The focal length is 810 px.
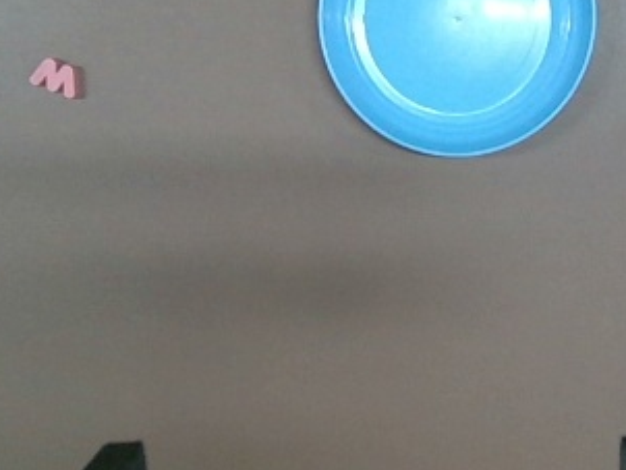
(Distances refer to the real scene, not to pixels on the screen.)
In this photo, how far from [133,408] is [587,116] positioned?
16.65 inches

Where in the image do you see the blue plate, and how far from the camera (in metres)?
(457, 17), 0.564 metres

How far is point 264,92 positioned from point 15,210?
219 mm

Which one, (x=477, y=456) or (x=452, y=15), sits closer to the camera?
(x=452, y=15)

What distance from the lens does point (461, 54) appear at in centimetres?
56.9

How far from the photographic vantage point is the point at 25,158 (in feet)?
2.153

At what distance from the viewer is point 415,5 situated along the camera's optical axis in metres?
0.569

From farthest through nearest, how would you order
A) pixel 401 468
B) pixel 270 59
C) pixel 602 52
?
pixel 401 468 > pixel 270 59 > pixel 602 52

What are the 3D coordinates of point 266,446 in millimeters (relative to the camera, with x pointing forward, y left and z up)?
(665, 34, -166)

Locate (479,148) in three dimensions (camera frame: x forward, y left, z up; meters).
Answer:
(0.565, -0.120, 0.063)

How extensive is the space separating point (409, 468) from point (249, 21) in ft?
1.206

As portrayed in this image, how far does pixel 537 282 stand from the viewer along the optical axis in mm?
597

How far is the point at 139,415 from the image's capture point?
68.1 centimetres

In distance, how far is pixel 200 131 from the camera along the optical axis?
24.60 inches

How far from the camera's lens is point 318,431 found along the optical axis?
0.654 m

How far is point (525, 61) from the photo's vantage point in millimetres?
560

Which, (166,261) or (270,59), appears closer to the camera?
(270,59)

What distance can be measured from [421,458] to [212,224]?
245 mm
